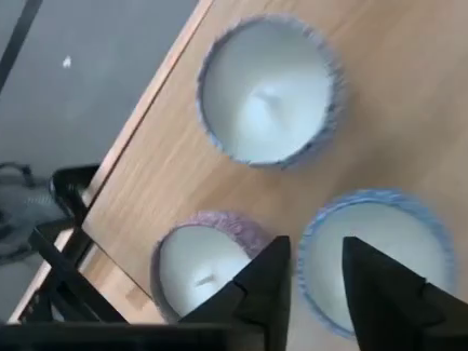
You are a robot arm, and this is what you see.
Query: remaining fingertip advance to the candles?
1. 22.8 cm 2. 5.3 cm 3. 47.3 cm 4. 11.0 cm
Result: 2
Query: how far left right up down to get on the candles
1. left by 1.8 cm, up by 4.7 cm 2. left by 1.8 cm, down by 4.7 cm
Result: 1
